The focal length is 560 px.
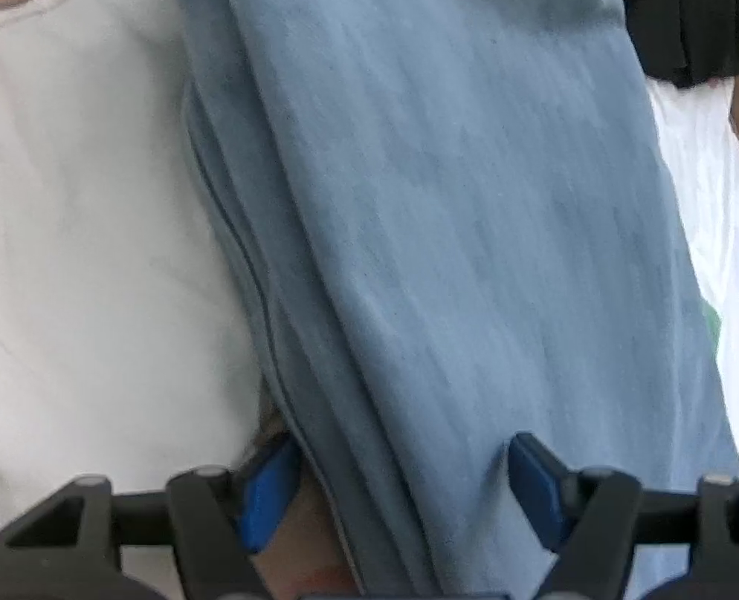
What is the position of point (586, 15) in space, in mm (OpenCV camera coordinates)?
(86, -116, 189)

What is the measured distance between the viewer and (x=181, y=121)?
0.167 m

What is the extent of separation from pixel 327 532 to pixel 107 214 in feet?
0.388

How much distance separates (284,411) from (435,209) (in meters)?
0.069

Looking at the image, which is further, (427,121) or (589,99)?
(589,99)

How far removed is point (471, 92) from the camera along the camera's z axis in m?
0.159

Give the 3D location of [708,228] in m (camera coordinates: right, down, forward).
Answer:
(0.283, -0.062, 0.399)

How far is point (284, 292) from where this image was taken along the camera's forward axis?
129 mm

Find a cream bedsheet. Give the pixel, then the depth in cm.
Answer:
(23, 254), 13.2 cm

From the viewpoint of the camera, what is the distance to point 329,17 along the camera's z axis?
121 mm

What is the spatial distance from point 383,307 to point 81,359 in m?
0.084

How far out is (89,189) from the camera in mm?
147

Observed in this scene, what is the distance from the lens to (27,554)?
0.211ft

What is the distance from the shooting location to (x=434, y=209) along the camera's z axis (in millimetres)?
144

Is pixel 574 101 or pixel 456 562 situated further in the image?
pixel 574 101

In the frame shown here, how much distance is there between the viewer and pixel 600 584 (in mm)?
62

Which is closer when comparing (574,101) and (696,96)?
(574,101)

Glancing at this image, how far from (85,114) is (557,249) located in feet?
0.523
